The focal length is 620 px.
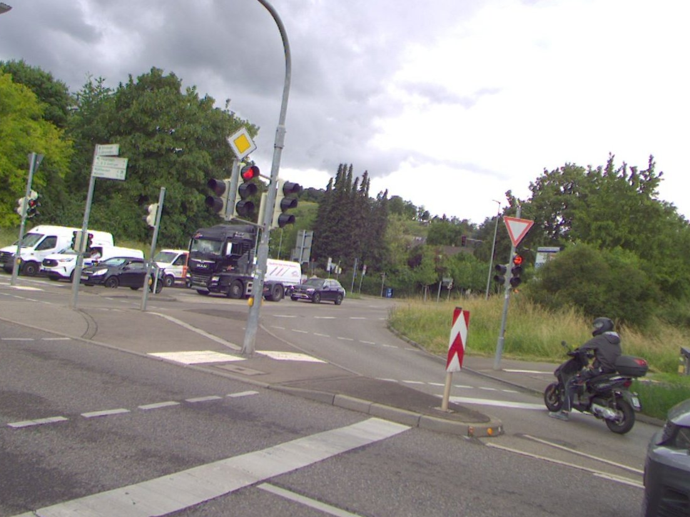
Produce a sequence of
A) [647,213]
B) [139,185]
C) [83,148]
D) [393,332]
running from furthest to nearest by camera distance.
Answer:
[83,148], [139,185], [647,213], [393,332]

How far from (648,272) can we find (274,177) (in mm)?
25184

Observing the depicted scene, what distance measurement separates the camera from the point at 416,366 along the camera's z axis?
47.7ft

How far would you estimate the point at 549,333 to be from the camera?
21884 mm

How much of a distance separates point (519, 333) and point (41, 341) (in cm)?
1656

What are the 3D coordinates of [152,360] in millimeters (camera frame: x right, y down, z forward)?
(-2893, 1473, 9074)

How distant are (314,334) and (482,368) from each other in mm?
4769

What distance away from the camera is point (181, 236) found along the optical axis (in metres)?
56.2

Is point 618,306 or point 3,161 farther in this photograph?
point 3,161

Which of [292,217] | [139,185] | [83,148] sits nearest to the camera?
[292,217]

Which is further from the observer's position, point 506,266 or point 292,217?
point 506,266

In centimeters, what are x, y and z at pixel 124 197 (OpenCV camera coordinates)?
(-1906, -510, 5262)

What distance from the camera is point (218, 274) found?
1207 inches

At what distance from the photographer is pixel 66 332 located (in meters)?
10.7

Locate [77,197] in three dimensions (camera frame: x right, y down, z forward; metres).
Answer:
(-22.81, -4.94, 51.61)

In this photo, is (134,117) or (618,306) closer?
(618,306)

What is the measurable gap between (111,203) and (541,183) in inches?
1375

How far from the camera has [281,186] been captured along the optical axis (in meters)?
11.1

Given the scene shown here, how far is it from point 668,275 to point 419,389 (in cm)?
2633

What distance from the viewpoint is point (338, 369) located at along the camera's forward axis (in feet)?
35.2

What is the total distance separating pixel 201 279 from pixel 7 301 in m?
17.0

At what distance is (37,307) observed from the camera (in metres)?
13.7

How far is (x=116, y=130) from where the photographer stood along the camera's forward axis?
180 feet
